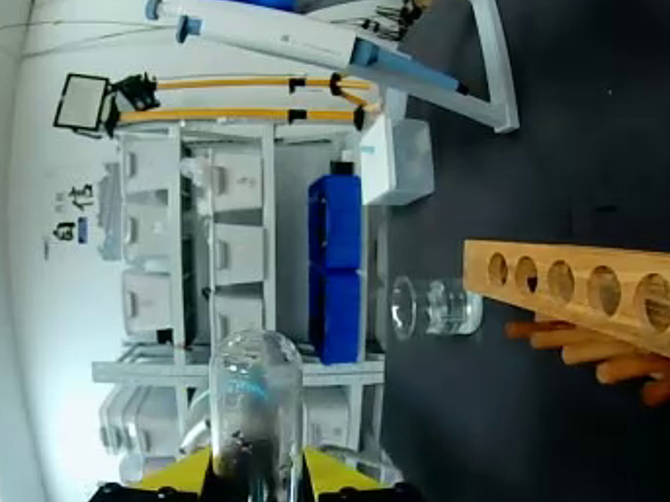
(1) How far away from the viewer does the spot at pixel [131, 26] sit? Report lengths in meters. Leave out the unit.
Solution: 2.17
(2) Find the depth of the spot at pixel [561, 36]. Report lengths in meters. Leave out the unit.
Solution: 0.25
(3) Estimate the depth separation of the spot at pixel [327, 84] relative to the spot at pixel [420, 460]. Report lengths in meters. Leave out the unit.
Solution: 1.42
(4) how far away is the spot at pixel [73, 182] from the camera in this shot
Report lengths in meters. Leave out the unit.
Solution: 2.12
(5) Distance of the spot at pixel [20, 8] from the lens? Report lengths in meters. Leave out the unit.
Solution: 1.89
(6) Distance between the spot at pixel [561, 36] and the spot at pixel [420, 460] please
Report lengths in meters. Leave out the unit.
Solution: 0.54
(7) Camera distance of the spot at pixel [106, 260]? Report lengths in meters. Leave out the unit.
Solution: 2.17
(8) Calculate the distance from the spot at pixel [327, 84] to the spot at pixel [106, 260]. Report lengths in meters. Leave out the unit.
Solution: 1.60
